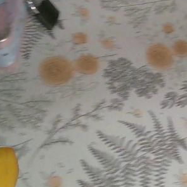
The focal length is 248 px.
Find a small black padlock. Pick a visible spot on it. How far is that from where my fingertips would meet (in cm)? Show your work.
Where the fingertips would meet: pixel (133, 157), depth ≈ 9.4 cm
Small black padlock: pixel (48, 11), depth ≈ 32.1 cm
Ahead = object depth - fingertip depth = 32.1 - 9.4 = 22.7 cm
Right of the fingertips ≈ -10.6 cm
Down from the fingertips ≈ -10.7 cm
Distance = sqrt(ahead^2 + right^2 + down^2) = sqrt(22.7^2 + (-10.6)^2 + (-10.7)^2) = 27.2 cm
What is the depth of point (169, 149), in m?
0.313
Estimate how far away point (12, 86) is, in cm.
29.2
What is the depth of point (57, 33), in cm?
33.3
